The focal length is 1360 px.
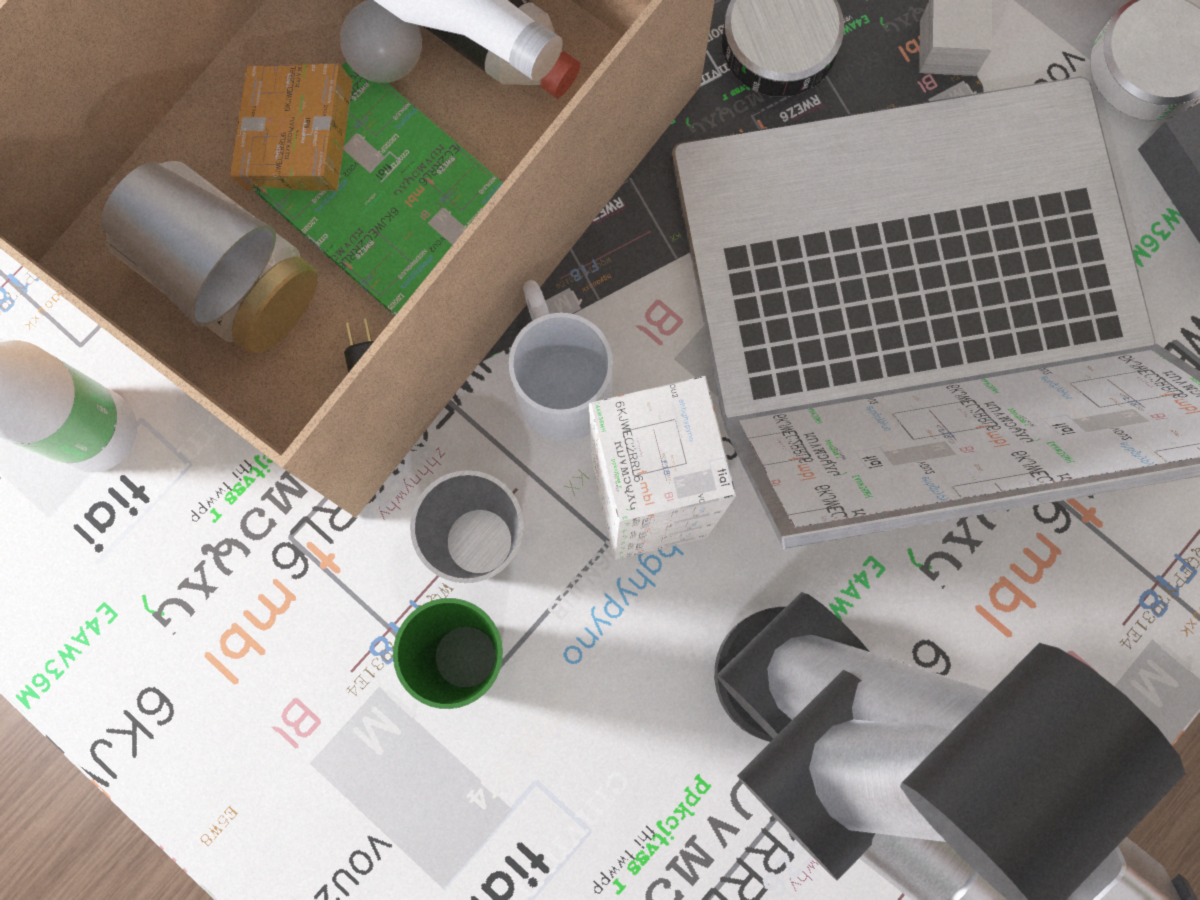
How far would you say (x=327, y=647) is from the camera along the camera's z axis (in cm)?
93.0

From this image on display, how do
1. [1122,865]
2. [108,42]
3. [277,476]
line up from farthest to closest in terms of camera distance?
1. [277,476]
2. [108,42]
3. [1122,865]

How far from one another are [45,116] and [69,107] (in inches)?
0.81

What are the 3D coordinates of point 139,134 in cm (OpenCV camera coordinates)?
(-33.0, -22.6, 97.7)

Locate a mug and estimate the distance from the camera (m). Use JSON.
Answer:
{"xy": [559, 369], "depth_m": 0.959}

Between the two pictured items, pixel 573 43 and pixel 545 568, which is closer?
pixel 545 568

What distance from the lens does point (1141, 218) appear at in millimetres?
982

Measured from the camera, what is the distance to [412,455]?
37.50 inches

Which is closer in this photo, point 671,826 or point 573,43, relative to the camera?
point 671,826

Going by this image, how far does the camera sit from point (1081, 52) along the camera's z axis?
1003 millimetres

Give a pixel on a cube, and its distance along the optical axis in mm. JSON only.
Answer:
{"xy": [955, 36], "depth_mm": 958}

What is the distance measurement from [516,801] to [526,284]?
34.5cm

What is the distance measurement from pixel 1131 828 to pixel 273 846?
1.978ft

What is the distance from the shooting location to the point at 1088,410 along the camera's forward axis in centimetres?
86.4

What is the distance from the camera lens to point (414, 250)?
0.958 meters

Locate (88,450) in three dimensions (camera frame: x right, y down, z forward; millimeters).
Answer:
(-337, 0, 897)

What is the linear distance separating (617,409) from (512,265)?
17.2cm

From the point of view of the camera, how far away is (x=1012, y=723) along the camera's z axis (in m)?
0.482

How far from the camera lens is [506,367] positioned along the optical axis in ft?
3.160
